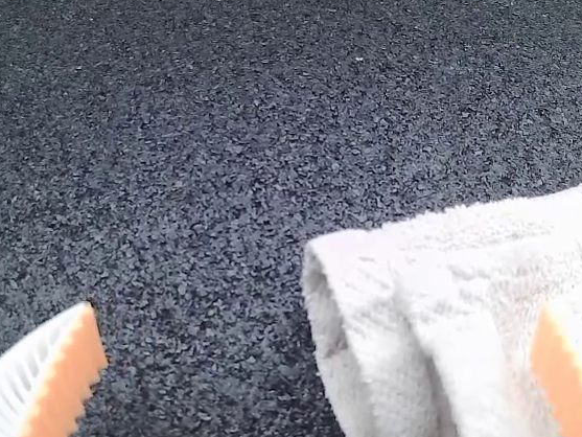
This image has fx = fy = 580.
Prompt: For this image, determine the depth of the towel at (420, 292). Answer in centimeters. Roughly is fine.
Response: 11 centimeters

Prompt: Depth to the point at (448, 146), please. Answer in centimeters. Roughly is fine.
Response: 17 centimeters

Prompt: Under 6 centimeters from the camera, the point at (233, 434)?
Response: no

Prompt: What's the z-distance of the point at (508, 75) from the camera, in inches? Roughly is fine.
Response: 8 inches

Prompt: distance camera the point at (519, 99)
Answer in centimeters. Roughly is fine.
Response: 19 centimeters

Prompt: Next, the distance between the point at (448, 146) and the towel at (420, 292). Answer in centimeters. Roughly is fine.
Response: 8 centimeters

